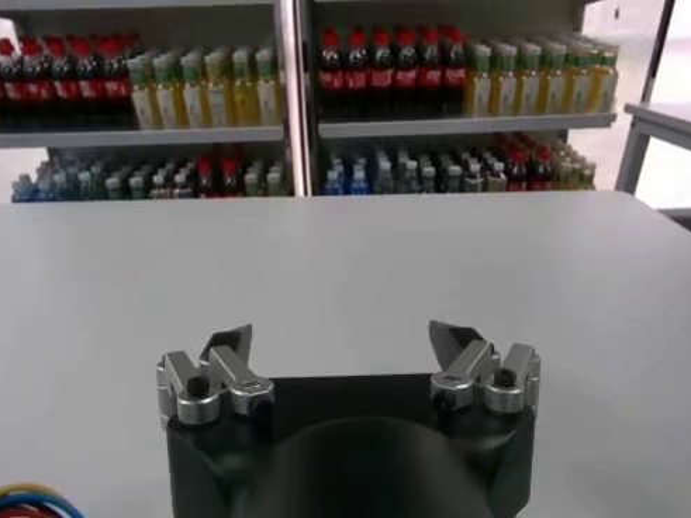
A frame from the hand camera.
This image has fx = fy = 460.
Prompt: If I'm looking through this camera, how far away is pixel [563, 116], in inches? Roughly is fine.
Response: 50

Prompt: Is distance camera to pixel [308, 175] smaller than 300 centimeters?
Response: Yes.

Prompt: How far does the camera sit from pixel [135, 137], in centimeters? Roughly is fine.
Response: 131

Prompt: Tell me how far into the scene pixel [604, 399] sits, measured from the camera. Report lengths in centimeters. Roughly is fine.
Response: 29

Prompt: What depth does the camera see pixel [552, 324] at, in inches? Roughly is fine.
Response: 14

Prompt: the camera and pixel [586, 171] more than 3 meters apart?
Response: No.

